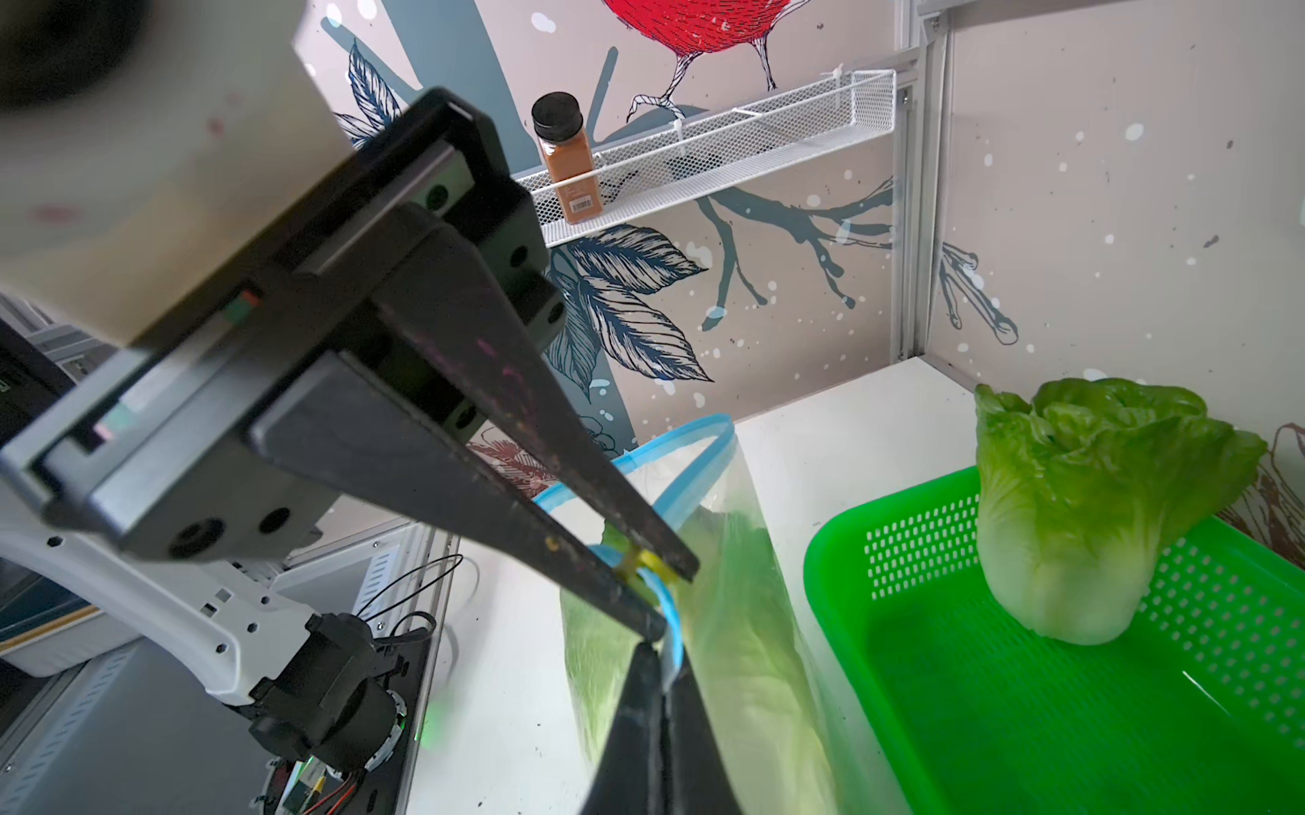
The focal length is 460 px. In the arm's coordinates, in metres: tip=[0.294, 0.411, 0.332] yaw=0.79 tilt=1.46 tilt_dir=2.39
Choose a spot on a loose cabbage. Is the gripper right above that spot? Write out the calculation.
Loose cabbage: pixel (1087, 508)
Spot straight below the gripper: (657, 663)
Gap right in the image ≈ 0.244 m
Gap up in the image ≈ 0.162 m
Image right, in the arm's axes = (cos(yaw), sin(yaw)) = (cos(0.79), sin(0.79)) = (0.704, 0.710)
Image up, in the arm's axes = (-sin(yaw), cos(yaw)) = (-0.710, 0.704)
Move = gap right × image right + gap up × image up = 0.244 × (0.704, 0.710) + 0.162 × (-0.710, 0.704) = (0.057, 0.287) m
Goal = tip + move = (0.294, 0.411) + (0.057, 0.287) = (0.351, 0.698) m
Length of the move = √(0.057² + 0.287²) = 0.293 m
Lined up (within 0.02 m)? 0.293 ≥ 0.02, so no
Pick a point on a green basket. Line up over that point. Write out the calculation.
Green basket: pixel (911, 558)
Spot straight below the gripper: (657, 663)
Gap right in the image ≈ 0.167 m
Gap up in the image ≈ 0.215 m
Image right, in the arm's axes = (cos(yaw), sin(yaw)) = (cos(0.79), sin(0.79)) = (0.704, 0.710)
Image up, in the arm's axes = (-sin(yaw), cos(yaw)) = (-0.710, 0.704)
Move = gap right × image right + gap up × image up = 0.167 × (0.704, 0.710) + 0.215 × (-0.710, 0.704) = (-0.035, 0.270) m
Goal = tip + move = (0.294, 0.411) + (-0.035, 0.270) = (0.259, 0.681) m
Length of the move = √((-0.035)² + 0.270²) = 0.272 m
Already lined up (within 0.02 m)? 0.272 ≥ 0.02, so no
